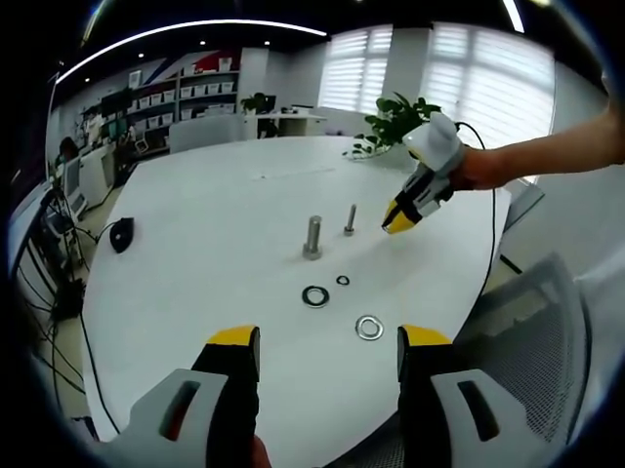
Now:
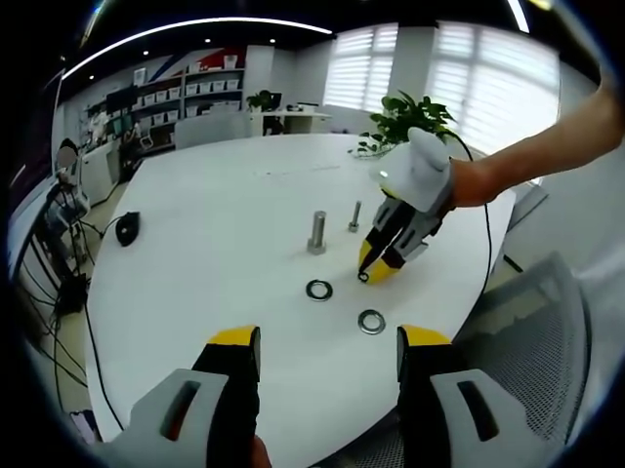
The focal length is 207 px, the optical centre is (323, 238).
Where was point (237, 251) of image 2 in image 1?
[232, 257]
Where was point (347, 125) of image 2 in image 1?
[341, 127]
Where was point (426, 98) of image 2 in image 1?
[421, 100]
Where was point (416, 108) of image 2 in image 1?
[411, 109]
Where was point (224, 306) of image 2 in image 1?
[219, 314]
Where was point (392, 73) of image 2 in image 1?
[386, 75]
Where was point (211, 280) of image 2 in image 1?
[206, 287]
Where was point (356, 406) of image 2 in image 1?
[356, 413]
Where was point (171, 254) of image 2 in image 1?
[165, 261]
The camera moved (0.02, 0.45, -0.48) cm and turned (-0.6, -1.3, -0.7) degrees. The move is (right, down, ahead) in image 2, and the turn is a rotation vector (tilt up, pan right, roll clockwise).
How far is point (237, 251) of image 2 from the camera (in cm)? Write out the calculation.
Match in image 1: (232, 257)
Lens distortion: too large to triangulate
Depth by eye: about 31.1 cm
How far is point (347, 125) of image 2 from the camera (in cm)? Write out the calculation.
Match in image 1: (341, 127)
Lens distortion: too large to triangulate
Depth by eye: about 337.2 cm
